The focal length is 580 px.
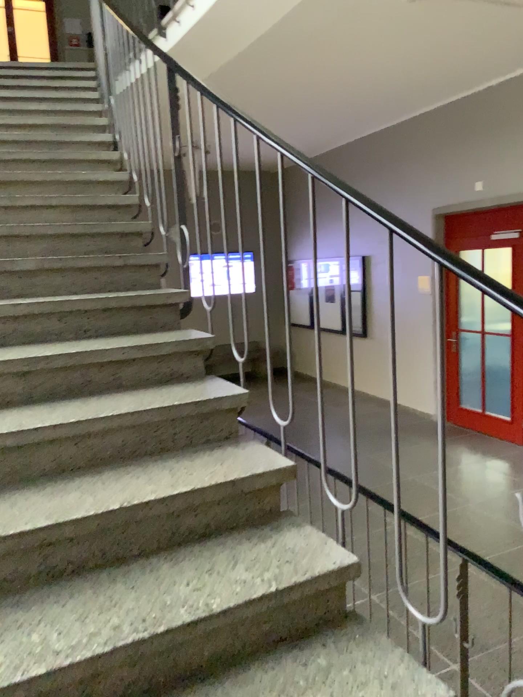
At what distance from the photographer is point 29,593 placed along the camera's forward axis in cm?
134

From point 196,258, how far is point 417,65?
3.41 m

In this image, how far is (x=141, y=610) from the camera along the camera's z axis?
4.10ft

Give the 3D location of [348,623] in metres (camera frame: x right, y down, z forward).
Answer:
(0.22, 0.72, 1.47)

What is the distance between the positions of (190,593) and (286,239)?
95 cm

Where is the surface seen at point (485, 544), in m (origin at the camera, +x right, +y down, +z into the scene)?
(1.48, 1.35, 3.81)

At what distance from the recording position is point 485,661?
8.82 ft

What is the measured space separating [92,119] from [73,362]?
2.83m

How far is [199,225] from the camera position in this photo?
224 centimetres

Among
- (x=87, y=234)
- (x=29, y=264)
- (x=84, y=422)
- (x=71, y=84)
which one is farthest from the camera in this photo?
(x=71, y=84)

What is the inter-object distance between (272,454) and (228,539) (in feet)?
0.96

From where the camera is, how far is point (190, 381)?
6.83 feet

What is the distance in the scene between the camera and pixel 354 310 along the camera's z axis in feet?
4.50

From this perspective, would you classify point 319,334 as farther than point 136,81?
No

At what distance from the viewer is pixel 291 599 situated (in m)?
1.36

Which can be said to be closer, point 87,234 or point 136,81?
point 87,234

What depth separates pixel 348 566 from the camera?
1429mm

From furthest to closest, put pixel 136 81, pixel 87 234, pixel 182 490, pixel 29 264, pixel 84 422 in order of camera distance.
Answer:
1. pixel 136 81
2. pixel 87 234
3. pixel 29 264
4. pixel 84 422
5. pixel 182 490

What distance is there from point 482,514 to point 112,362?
127 inches

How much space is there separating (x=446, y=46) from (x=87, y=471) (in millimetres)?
4158

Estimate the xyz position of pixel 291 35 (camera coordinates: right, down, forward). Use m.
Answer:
(0.22, -2.16, 4.08)

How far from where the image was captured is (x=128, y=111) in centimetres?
307

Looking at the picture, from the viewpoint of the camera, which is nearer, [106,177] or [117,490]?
[117,490]
